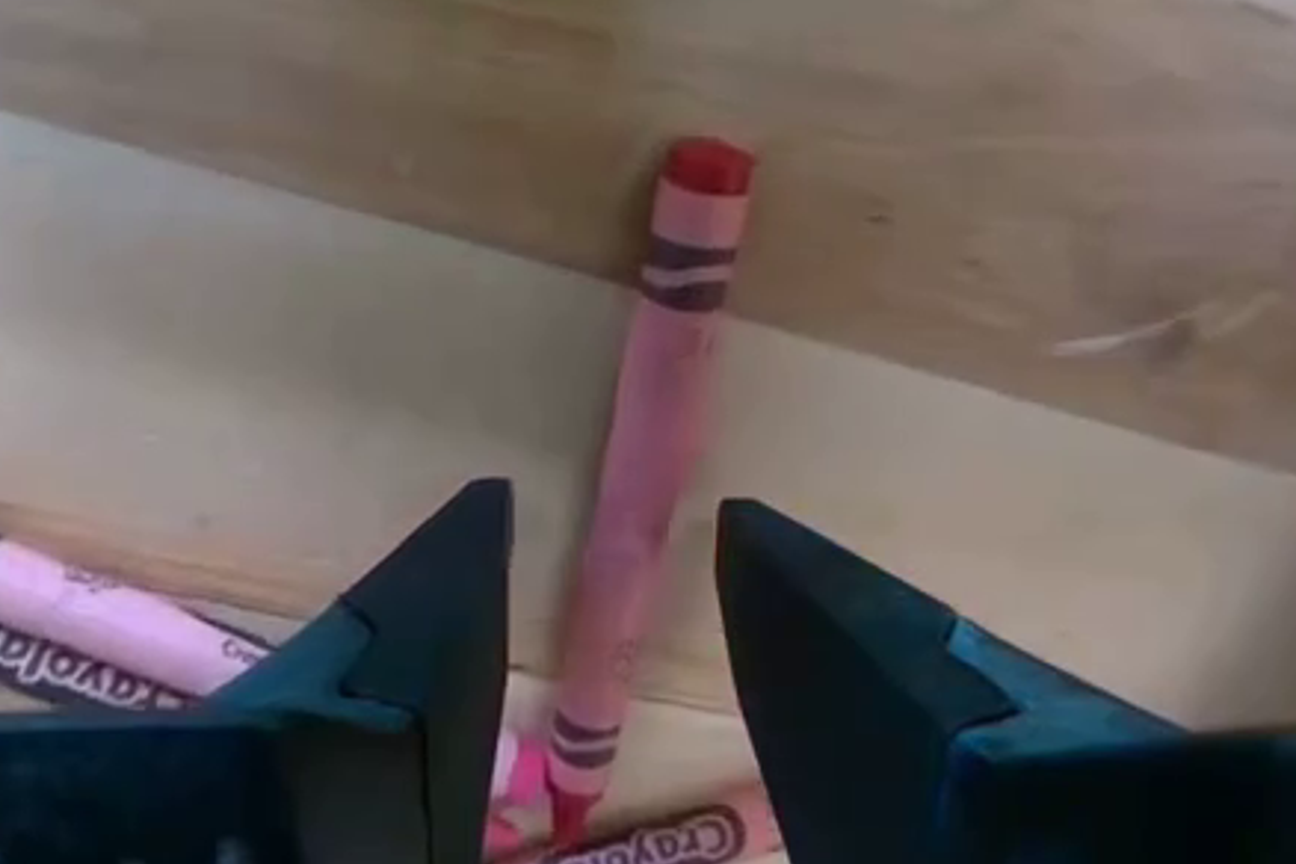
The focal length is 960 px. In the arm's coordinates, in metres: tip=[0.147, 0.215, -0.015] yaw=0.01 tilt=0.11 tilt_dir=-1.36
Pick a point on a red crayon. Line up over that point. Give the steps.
Red crayon: pixel (696, 223)
Going straight down, the gripper lands at: (635, 531)
Error right in the image ~ 0.004 m
Error up in the image ~ 0.037 m
Image right, in the arm's axes = (cos(yaw), sin(yaw)) = (cos(0.01), sin(0.01)) = (1.000, 0.010)
Image up, in the arm's axes = (-sin(yaw), cos(yaw)) = (-0.010, 1.000)
Move = error right * image right + error up * image up = 0.004 * (1.000, 0.010) + 0.037 * (-0.010, 1.000) = (0.004, 0.037) m
Target = tip + move = (0.147, 0.215) + (0.004, 0.037) = (0.151, 0.252) m
Distance to move = sqrt(0.004**2 + 0.037**2) = 0.037 m
Lined up already (within 0.02 m)? 0.037 >= 0.02, so no
